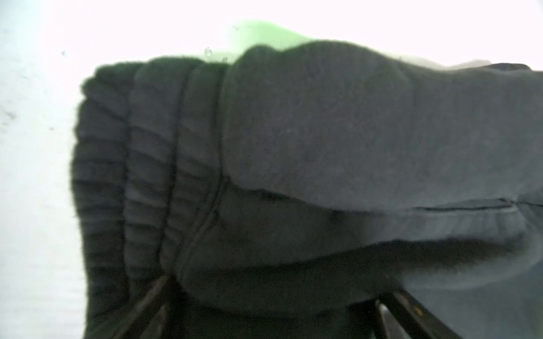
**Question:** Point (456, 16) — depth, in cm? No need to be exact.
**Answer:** 19

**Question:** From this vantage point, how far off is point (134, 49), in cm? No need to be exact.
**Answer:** 10

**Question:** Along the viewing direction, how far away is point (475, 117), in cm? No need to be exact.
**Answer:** 9

